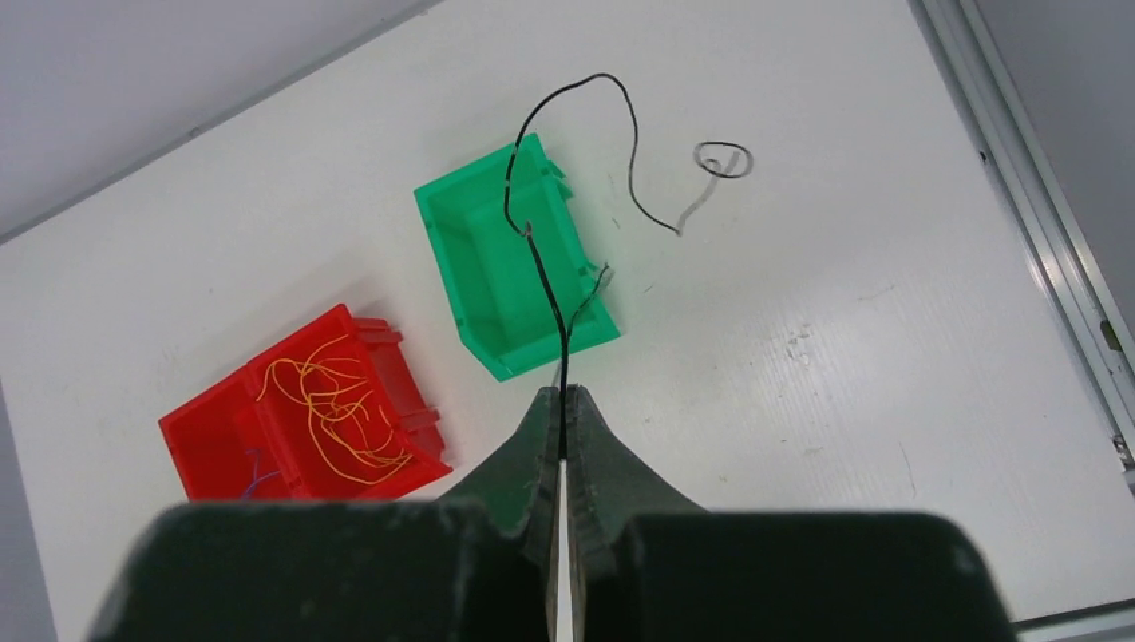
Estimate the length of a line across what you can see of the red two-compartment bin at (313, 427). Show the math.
Real size ≈ 24.6 cm
Edges: (185, 487), (413, 380)
Size in pixels = sqrt((413 - 185)^2 + (487 - 380)^2) = 252 px
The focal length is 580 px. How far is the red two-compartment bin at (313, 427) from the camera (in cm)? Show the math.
Depth = focal length * real size / size in pixels = 580 * 24.6 / 252 = 56.6 cm
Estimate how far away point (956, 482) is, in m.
0.456
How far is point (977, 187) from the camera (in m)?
0.463
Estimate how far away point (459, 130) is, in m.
0.581
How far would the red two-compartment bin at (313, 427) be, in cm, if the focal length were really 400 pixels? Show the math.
Depth = focal length * real size / size in pixels = 400 * 24.6 / 252 = 39.0 cm
